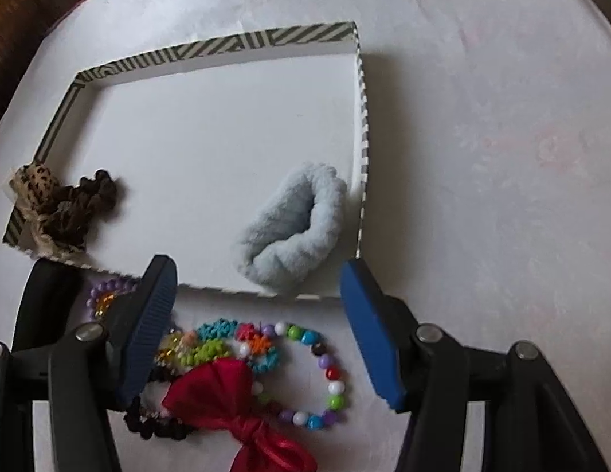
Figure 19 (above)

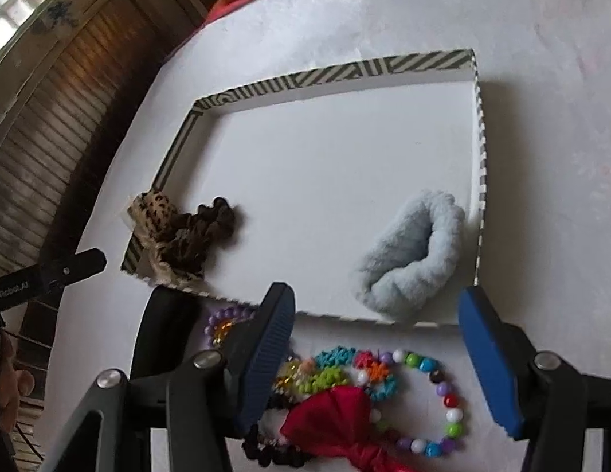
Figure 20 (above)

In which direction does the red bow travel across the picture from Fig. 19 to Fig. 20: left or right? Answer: right
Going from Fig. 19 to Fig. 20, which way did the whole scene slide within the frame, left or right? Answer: right
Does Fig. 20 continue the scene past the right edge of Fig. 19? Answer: no
